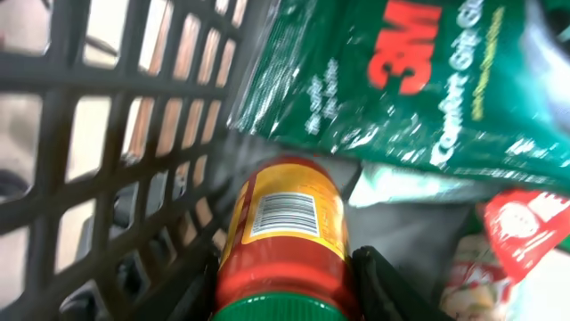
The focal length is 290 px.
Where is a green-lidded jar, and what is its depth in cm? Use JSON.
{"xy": [278, 306], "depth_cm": 6.1}
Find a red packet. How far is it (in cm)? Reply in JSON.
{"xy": [527, 215], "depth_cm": 12.9}
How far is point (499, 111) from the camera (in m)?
0.144
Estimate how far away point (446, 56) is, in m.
0.153
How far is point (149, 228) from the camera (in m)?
0.142
